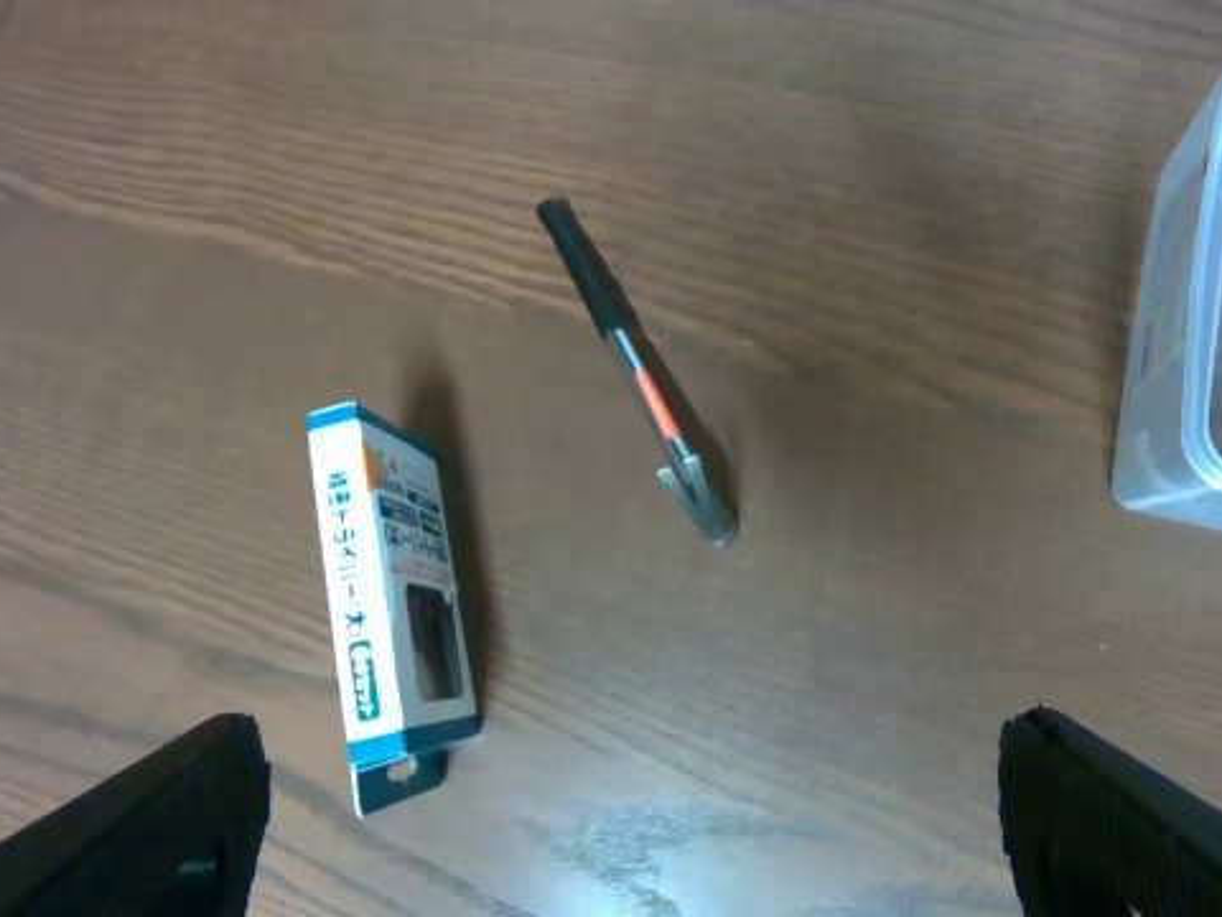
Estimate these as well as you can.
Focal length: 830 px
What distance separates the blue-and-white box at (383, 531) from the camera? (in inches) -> The depth is 12.1 inches.
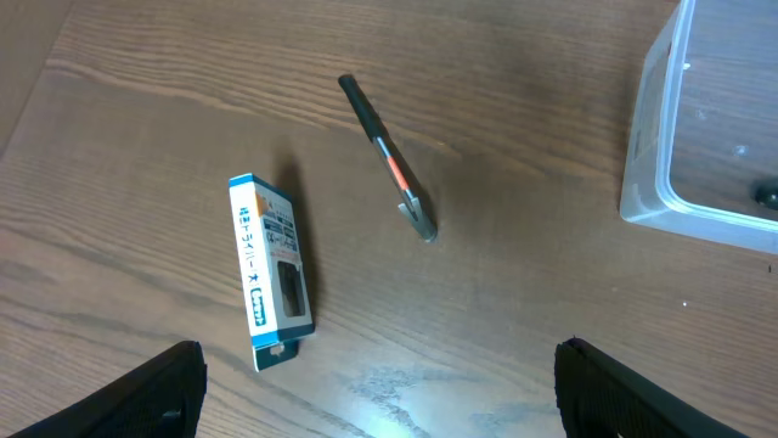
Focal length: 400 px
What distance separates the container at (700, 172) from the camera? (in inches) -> The depth is 13.1 inches.
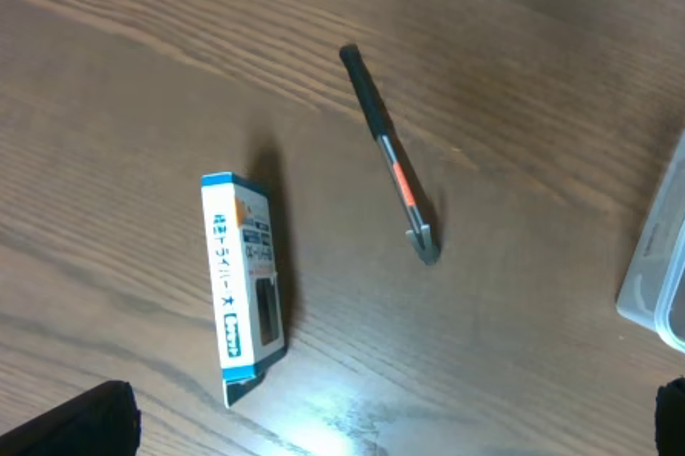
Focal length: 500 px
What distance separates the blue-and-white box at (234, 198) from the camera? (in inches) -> The depth is 12.6 inches.
